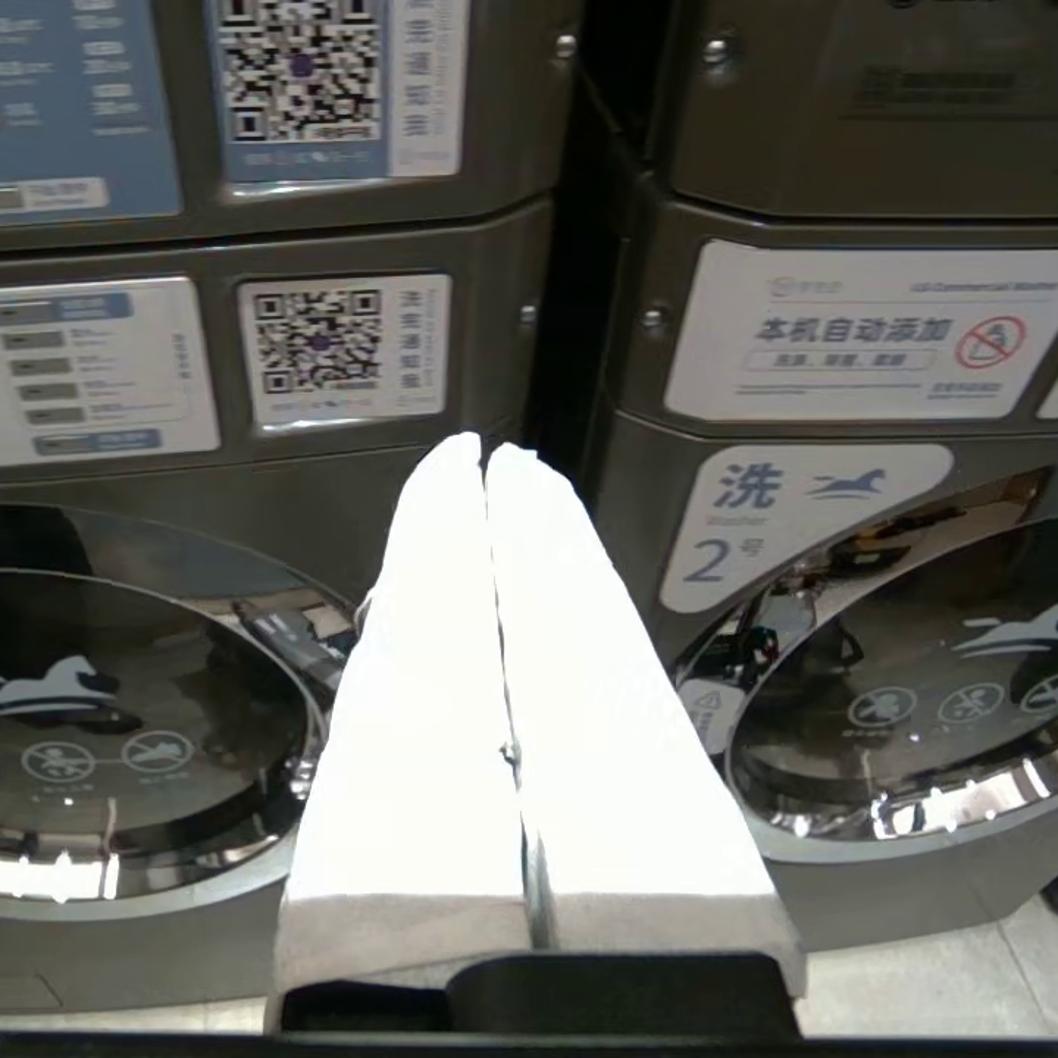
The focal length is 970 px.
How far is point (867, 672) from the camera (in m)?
0.742
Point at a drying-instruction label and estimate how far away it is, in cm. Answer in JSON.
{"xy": [828, 332], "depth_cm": 48.8}
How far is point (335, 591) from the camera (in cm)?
61.6
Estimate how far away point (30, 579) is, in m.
0.595
